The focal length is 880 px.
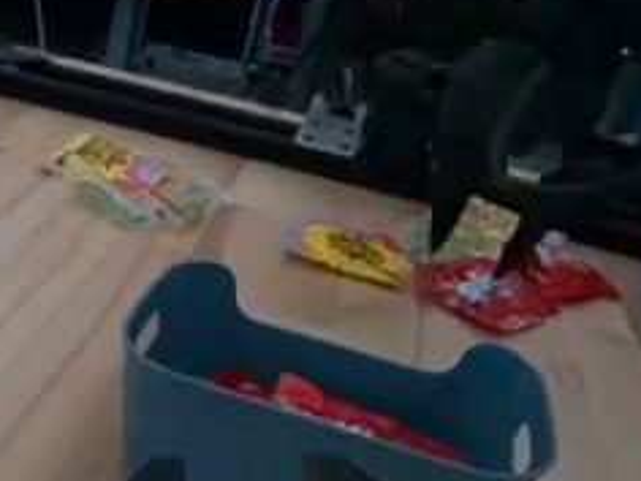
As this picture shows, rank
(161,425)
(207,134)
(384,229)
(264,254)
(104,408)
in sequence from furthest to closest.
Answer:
(207,134) → (384,229) → (264,254) → (104,408) → (161,425)

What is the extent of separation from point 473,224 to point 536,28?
237 millimetres

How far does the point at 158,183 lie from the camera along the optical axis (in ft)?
1.985

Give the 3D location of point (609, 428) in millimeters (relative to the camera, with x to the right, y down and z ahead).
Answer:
(142, 95, 466)

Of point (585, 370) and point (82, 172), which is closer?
point (585, 370)

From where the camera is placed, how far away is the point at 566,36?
1.475 ft

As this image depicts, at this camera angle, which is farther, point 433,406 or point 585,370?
point 585,370

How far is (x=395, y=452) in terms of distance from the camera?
29.1cm

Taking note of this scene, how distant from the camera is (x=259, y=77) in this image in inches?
154.52

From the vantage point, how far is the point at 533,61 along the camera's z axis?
453 mm

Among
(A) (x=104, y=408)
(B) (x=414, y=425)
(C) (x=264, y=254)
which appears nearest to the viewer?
(A) (x=104, y=408)

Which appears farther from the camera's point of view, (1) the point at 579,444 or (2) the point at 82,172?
(2) the point at 82,172

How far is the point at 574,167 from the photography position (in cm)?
48.8

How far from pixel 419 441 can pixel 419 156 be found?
1.267 feet

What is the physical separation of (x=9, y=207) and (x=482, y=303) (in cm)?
29.5

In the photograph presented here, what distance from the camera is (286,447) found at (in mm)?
298

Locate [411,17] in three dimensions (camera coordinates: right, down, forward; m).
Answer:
(0.061, -0.159, 0.684)

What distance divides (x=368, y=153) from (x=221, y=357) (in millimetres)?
386

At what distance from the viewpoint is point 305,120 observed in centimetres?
79.1

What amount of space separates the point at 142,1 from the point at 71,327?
2.554 meters

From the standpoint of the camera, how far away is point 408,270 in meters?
0.590

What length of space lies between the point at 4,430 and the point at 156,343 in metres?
0.073

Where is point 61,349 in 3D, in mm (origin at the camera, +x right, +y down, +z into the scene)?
(-119, 49, 391)
